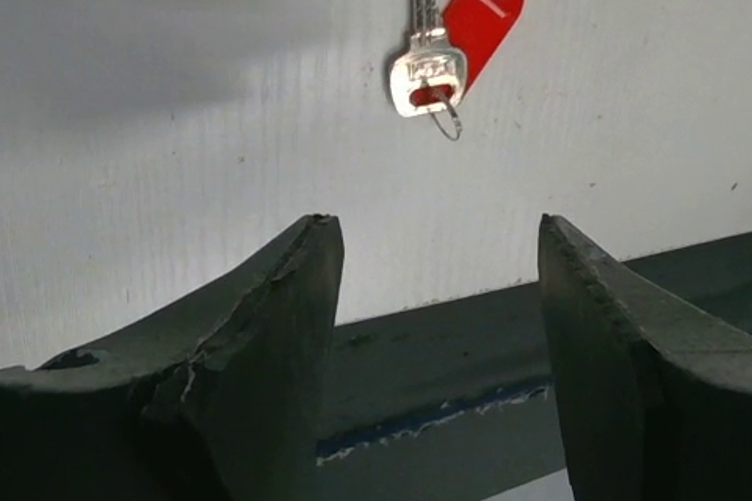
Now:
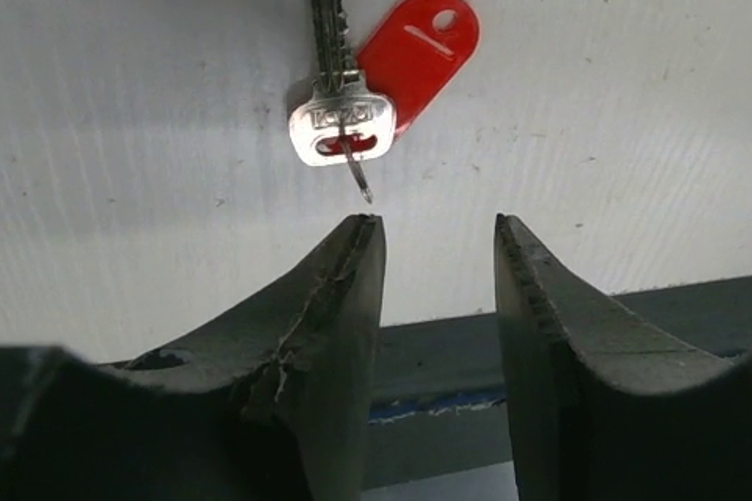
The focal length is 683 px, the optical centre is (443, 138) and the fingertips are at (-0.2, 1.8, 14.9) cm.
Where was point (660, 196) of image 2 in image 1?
[648, 154]
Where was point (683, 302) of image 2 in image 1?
[675, 270]
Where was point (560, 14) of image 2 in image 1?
out of view
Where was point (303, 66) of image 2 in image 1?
[402, 26]
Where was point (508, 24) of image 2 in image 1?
out of view
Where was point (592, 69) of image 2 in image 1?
[597, 34]
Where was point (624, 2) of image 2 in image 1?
out of view
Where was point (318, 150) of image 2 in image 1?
[411, 100]
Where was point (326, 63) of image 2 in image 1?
[421, 20]
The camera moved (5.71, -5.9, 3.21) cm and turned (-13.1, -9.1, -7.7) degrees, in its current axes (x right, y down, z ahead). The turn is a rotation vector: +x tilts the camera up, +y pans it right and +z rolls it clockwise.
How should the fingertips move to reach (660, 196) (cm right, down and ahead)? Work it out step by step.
Match in image 1: (648, 154)
Lens distortion: small
Corrected for the turn = (648, 154) rotated by (13.1, 9.1, 7.7) degrees = (785, 30)
Parallax in y = 30 − 196 = -166 px
Pixels from centre = 30 − 138 = -108 px
Depth = (focal length × move down − pixels from centre × move ahead) / parallax = (683 × (-5.9) − (-108) × 3.21) / (-166) = (-4029.7 − (-346.68)) / (-166) = -3683.02 / (-166) = 22.2 cm
Right of the camera = (x − centre x) × depth / focal length = (660 − 443) × 22.2 / 683 = 7.1 cm
Down from the camera = (y − centre y) × depth / focal length = (196 − 138) × 22.2 / 683 = 1.9 cm
From the fingertips = (right, down, depth) − fingertips = (7.1, 1.9, 22.2) − (-0.2, 1.8, 14.9) = (7.3, 0.1, 7.3) cm
Is that point where the fingertips would close? no
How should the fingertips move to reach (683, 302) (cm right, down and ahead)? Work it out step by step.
Match in image 1: (675, 270)
Lens distortion: small
Corrected for the turn = (675, 270) rotated by (13.1, 9.1, 7.7) degrees = (786, 154)
Parallax in y = 154 − 302 = -148 px
Pixels from centre = 154 − 138 = 16 px
Depth = (focal length × move down − pixels from centre × move ahead) / parallax = (683 × (-5.9) − 16 × 3.21) / (-148) = (-4029.7 − 51.36) / (-148) = -4081.06 / (-148) = 27.6 cm
Right of the camera = (x − centre x) × depth / focal length = (683 − 443) × 27.6 / 683 = 9.7 cm
Down from the camera = (y − centre y) × depth / focal length = (302 − 138) × 27.6 / 683 = 6.6 cm
From the fingertips = (right, down, depth) − fingertips = (9.7, 6.6, 27.6) − (-0.2, 1.8, 14.9) = (9.9, 4.8, 12.7) cm
Is that point where the fingertips would close? no
